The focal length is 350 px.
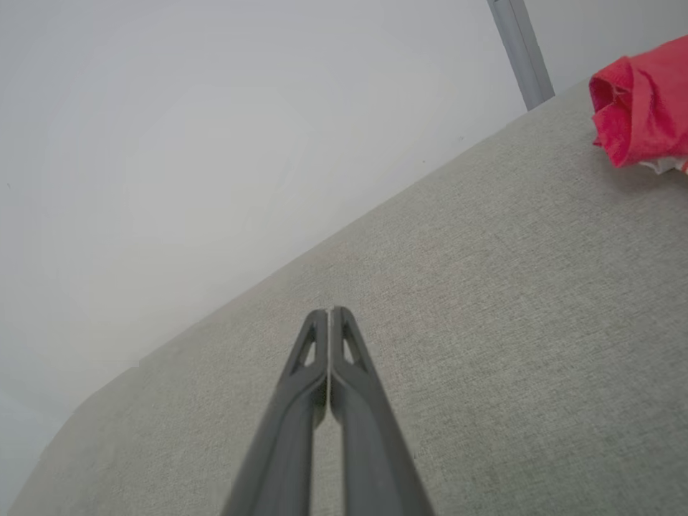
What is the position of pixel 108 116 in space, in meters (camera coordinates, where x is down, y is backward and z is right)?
(-0.216, -0.512, -0.357)

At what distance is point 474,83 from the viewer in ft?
1.779

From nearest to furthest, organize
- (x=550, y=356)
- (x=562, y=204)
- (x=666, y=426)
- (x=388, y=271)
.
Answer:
(x=666, y=426)
(x=550, y=356)
(x=562, y=204)
(x=388, y=271)

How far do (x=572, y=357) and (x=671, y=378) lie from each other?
0.038m

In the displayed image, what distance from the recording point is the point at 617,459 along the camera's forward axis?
14.9 cm

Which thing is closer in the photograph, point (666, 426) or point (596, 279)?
point (666, 426)

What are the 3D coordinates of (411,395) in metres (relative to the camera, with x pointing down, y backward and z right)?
(0.083, -0.216, 0.041)

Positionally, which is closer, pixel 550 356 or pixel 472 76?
pixel 550 356

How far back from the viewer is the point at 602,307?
0.633ft

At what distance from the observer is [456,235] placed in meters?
0.299

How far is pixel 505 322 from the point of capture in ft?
0.709

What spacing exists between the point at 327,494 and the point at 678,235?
0.241 meters

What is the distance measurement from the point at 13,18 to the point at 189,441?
1.912 ft

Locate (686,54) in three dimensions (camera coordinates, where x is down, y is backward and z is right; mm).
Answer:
(-128, -222, 214)

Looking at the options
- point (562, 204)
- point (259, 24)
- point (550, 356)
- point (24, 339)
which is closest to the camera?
point (550, 356)

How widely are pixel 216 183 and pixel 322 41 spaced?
0.272 meters

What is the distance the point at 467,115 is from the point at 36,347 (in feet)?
3.086

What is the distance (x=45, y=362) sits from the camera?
28.15 inches

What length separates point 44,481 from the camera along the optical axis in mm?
435

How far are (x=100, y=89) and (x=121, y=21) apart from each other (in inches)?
3.97

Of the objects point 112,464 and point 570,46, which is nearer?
point 112,464

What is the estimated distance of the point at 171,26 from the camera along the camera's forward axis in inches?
18.24

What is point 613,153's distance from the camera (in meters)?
0.235
